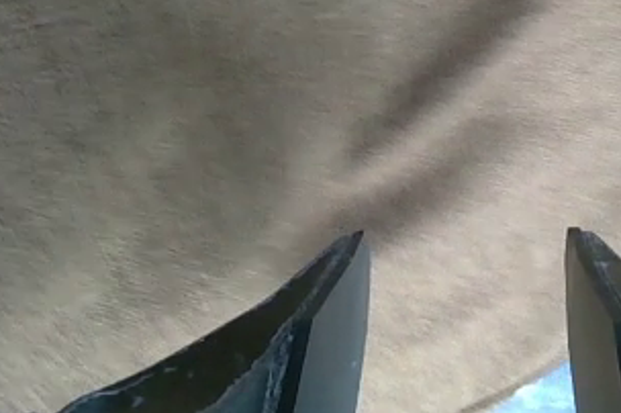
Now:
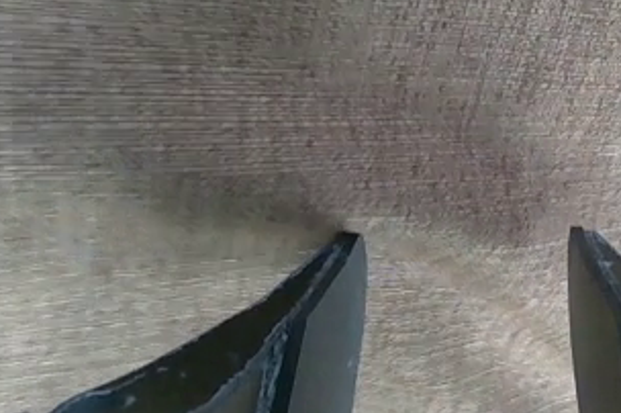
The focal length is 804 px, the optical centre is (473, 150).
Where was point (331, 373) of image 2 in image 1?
on the gripper
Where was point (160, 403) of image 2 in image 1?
on the gripper
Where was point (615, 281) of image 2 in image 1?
on the gripper
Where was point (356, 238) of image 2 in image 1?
on the gripper
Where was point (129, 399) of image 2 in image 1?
on the gripper
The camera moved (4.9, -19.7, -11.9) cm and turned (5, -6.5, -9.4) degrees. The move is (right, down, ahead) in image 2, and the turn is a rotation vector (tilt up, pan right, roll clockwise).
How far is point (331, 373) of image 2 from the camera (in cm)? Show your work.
Same point in image 1: it moves with the camera, so can't triangulate
Depth ≈ 11.5 cm
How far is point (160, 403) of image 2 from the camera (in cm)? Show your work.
Same point in image 1: it moves with the camera, so can't triangulate
Depth ≈ 7.2 cm
